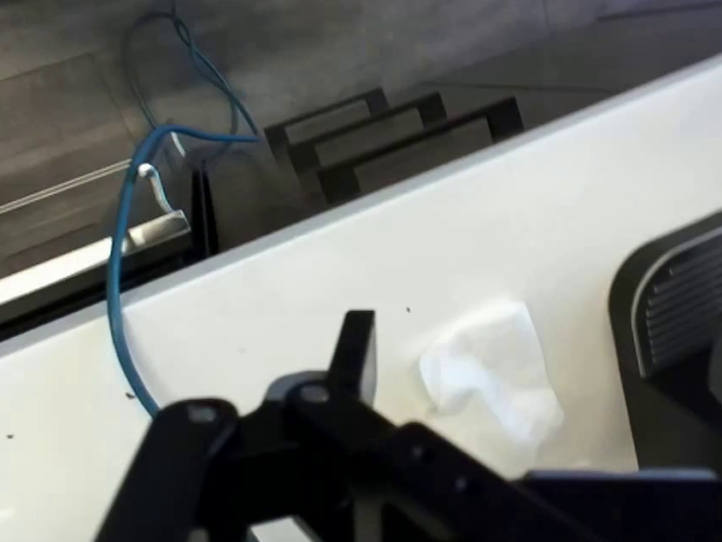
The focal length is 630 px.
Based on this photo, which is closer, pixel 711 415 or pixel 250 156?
pixel 711 415

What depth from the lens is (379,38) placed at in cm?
126.1

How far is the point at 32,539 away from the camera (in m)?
0.520

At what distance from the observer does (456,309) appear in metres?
0.548

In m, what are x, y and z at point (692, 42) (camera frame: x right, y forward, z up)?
(0.423, 0.762, 0.292)

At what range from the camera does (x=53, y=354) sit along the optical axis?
47.9 cm

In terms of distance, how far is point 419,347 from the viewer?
1.806 feet

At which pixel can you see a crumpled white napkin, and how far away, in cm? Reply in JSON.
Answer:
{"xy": [501, 379], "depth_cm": 57.1}

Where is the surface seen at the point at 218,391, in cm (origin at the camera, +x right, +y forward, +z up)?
(-11.3, 51.9, -9.7)

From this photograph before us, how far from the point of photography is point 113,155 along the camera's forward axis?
122.1 cm

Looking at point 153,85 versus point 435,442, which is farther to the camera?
point 153,85

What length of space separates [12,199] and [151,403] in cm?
88.5

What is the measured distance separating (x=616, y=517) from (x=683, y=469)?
1.882 ft

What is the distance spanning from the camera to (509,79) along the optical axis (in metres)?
0.963

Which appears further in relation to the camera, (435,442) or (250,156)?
(250,156)

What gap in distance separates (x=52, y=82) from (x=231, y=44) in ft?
1.038

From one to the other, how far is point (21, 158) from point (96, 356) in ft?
2.807

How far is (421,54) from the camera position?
1287 millimetres
